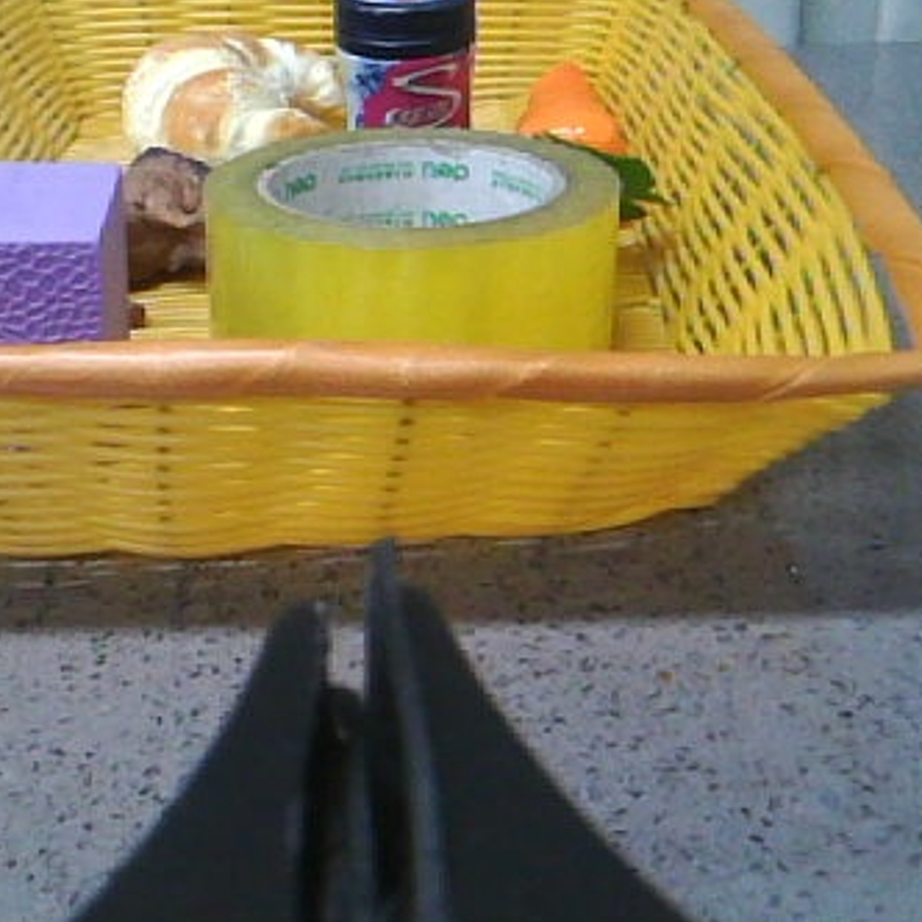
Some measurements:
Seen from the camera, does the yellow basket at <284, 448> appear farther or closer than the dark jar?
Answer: Closer.
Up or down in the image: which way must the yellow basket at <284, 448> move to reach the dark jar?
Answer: Up.
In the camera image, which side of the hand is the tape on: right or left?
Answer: Right.
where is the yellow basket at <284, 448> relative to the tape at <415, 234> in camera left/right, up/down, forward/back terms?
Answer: Left by 29 mm / down by 45 mm / back by 56 mm.
